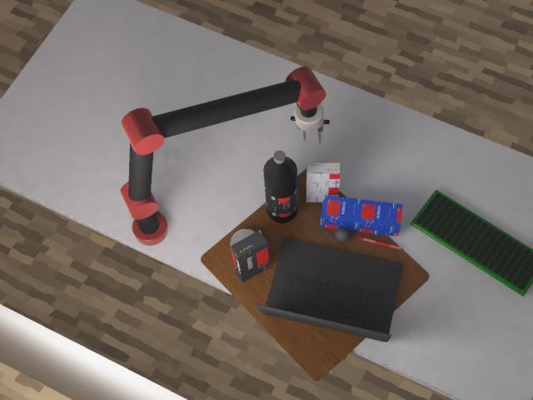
direct distance the laptop at (334, 289)–the box at (321, 180) (m): 0.3
the box at (321, 180) depth from viewpoint (m): 2.3
proximity winner the surface at (276, 202) vs the surface at (463, 120): surface at (276, 202)
larger camera distance the surface at (66, 72) or the laptop at (334, 289): surface at (66, 72)
depth of the ball at (342, 234) (m): 2.4
measured depth of the surface at (382, 67) (m): 3.5
lens-to-surface at (311, 272) distance (m): 2.3
depth at the surface at (367, 289) (m): 2.3
